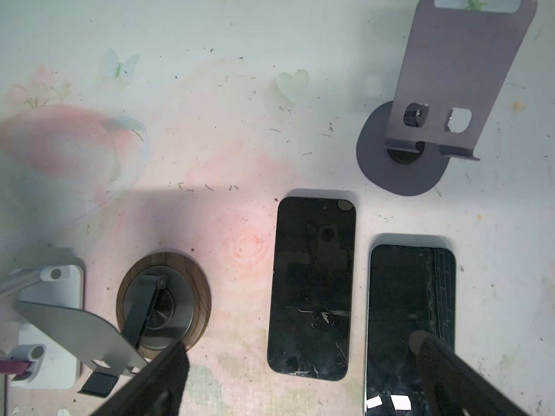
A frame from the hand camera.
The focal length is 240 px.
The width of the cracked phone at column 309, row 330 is 71 mm.
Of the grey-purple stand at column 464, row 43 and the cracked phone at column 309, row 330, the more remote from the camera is the cracked phone.
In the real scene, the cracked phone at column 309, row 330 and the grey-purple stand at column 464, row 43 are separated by 220 mm, point to point.
